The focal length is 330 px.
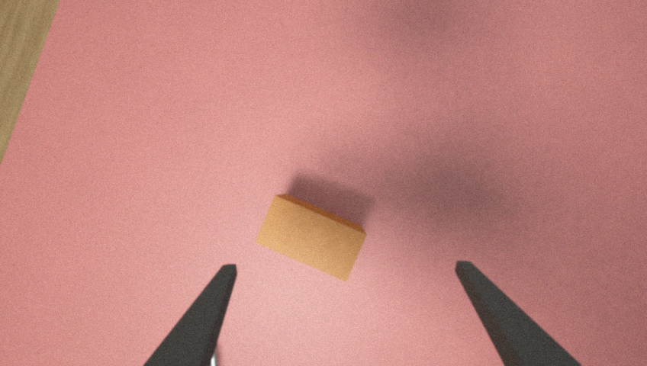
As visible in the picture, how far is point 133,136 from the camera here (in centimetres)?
23.2

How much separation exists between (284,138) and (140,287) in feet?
0.48

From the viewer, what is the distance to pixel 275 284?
0.23 metres

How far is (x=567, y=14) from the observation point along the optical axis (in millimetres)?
218

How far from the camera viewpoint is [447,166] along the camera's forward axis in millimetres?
221

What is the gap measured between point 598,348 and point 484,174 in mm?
137

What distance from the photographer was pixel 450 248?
0.725ft

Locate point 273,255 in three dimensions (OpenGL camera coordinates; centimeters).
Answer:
(-3.5, -5.0, -22.6)

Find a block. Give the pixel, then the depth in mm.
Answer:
(311, 235), 186 mm

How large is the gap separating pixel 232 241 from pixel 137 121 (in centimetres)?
10.9

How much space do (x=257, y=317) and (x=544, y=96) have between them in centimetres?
24.7

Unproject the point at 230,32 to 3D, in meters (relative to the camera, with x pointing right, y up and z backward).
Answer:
(-0.065, 0.106, -0.229)

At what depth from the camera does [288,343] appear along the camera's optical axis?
226mm

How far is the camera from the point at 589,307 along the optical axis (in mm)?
217

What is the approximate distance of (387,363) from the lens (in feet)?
0.73
